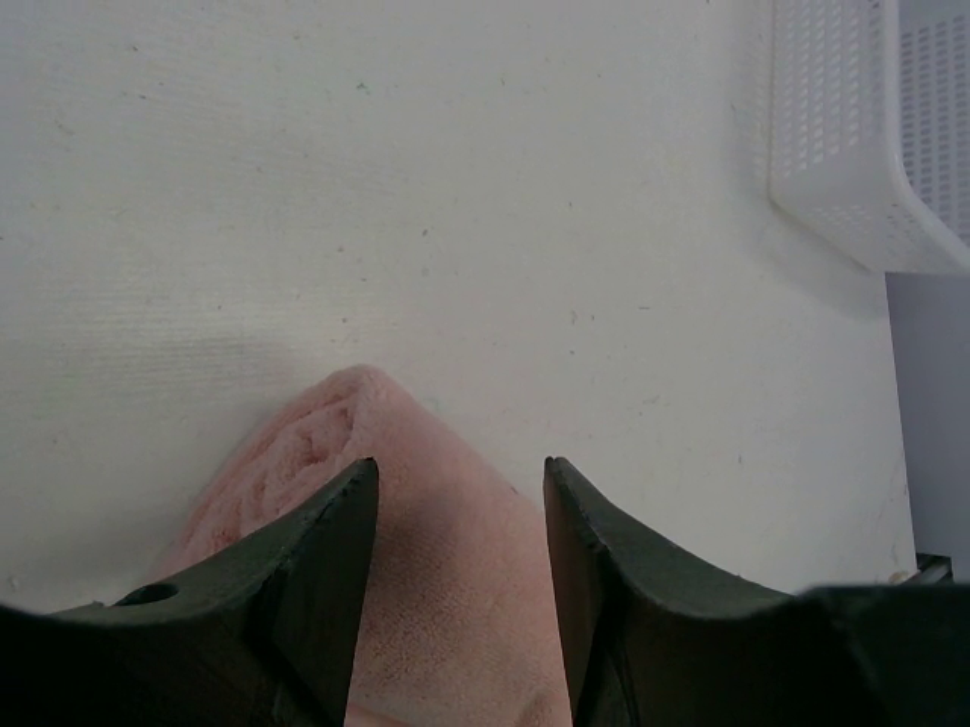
What's the range from the camera to the basket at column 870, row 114? Roughly is fine. Tell me briefly. 0.40m from the camera.
Should the TCP slide left or right to align with the basket? Tell me briefly. Easy: right.
